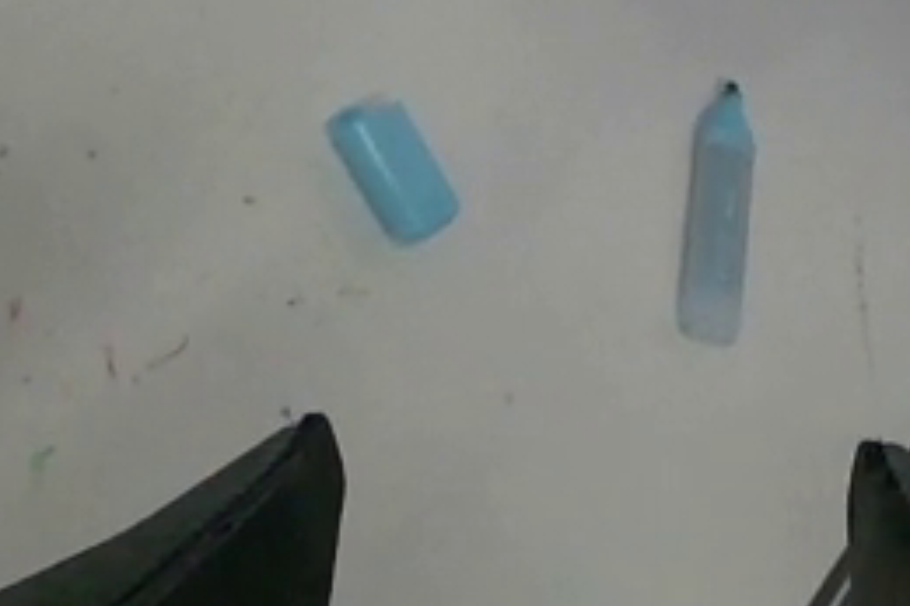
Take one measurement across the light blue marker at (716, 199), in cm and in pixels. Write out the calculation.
True size ≈ 10.0 cm
Opposite edges: (706, 341), (726, 82)
Size in pixels = √((726 - 706)² + (341 - 82)²) = 260 px
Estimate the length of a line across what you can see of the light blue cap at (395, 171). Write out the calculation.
True size ≈ 4.6 cm
Opposite edges: (355, 101), (432, 235)
Size in pixels = √((432 - 355)² + (235 - 101)²) = 155 px
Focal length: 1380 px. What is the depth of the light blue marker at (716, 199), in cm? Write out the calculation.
Depth = focal length · true size / size in pixels = 1380 · 10.0 / 260 = 53.1 cm
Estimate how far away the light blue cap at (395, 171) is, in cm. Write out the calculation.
Depth = focal length · true size / size in pixels = 1380 · 4.6 / 155 = 41.0 cm
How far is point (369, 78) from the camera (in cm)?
42.9
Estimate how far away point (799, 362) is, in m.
0.53
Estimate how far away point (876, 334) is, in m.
0.56
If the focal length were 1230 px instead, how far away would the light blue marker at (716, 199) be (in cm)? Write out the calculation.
Depth = focal length · true size / size in pixels = 1230 · 10.0 / 260 = 47.3 cm
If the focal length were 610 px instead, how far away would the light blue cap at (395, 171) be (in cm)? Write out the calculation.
Depth = focal length · true size / size in pixels = 610 · 4.6 / 155 = 18.1 cm
